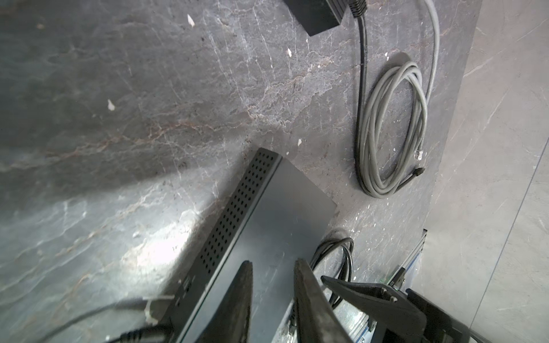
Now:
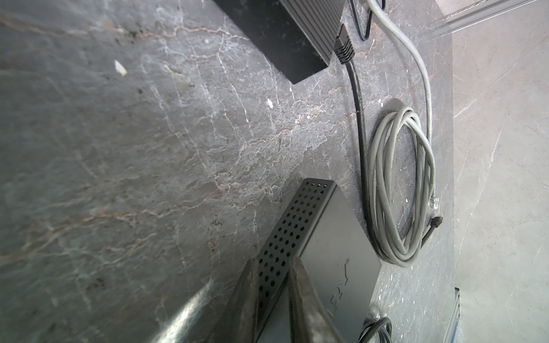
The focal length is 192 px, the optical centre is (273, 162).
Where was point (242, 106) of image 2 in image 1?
[268, 54]
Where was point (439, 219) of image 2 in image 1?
[421, 169]
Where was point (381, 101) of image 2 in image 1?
[388, 54]
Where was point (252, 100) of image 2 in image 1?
[276, 49]
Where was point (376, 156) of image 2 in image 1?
[372, 106]
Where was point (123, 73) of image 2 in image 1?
[193, 24]
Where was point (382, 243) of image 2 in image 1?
[365, 178]
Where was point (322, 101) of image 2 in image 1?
[332, 52]
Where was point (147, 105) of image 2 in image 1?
[207, 50]
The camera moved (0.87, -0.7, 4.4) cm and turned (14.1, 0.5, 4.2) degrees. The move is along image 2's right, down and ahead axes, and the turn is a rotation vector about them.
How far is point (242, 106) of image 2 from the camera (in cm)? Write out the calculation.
Same point in image 1: (268, 54)
Lens distortion: small, but non-square pixels can throw off triangulation
Estimated depth ≈ 10.7 cm
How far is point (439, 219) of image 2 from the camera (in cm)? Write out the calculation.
Same point in image 1: (421, 169)
Lens distortion: small
With the camera's turn undone = (421, 169) rotated by (-14.1, -0.5, -4.2) degrees = (425, 206)
Parallax in x = 425 - 439 = -14 px
Pixels from centre = 425 - 273 = 152 px
Depth = (focal length · move right - pixels from centre · move ahead) / parallax = (192 · 0.87 - 152 · 4.4) / (-14) = (167.04 - 668.8) / (-14) = -501.76 / (-14) = 35.8 cm
